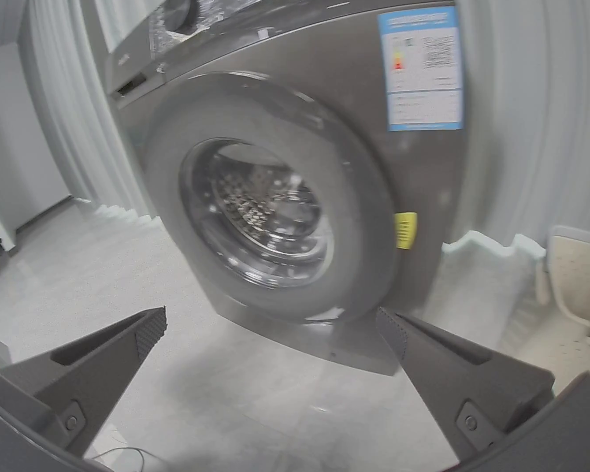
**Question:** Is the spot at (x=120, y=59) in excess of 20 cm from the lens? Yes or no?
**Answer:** Yes.

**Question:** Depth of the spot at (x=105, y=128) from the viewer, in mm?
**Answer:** Approx. 1024 mm.

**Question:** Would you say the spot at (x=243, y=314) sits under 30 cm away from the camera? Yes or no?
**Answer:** No.

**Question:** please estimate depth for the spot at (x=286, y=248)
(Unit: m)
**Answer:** Approx. 0.52 m.

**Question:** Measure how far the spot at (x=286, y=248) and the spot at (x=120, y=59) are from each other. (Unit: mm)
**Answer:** Approx. 523 mm.

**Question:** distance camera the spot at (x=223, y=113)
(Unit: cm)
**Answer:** Approx. 28 cm.

